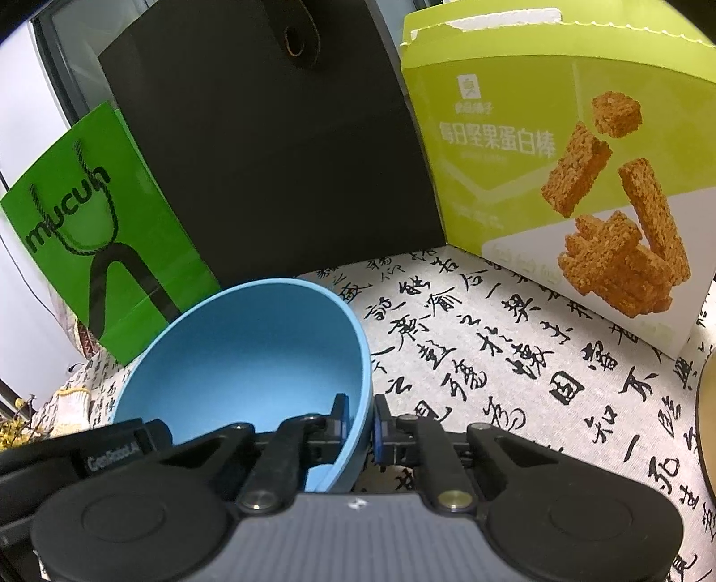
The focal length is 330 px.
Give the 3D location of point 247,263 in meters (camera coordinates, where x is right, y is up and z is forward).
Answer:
(-0.117, 0.062, 0.333)

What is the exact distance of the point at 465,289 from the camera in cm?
23.5

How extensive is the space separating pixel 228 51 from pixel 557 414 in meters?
0.33

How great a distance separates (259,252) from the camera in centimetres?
32.0

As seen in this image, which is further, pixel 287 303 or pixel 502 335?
pixel 502 335

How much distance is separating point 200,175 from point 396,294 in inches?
8.28

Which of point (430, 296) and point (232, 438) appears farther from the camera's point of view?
point (430, 296)

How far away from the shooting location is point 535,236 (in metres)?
0.19

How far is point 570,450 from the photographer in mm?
130

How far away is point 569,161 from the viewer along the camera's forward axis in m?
0.13

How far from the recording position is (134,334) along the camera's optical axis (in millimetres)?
338

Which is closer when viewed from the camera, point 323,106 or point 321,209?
point 323,106

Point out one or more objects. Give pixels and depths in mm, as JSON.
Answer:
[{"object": "yellow-green snack box", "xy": [560, 148], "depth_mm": 131}]

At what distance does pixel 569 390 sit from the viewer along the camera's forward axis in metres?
0.15

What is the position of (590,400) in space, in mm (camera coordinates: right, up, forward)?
(123, -41, 143)

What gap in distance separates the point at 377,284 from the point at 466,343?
0.332 feet

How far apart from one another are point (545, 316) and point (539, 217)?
6.3 centimetres

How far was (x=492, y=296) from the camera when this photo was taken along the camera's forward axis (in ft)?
0.72
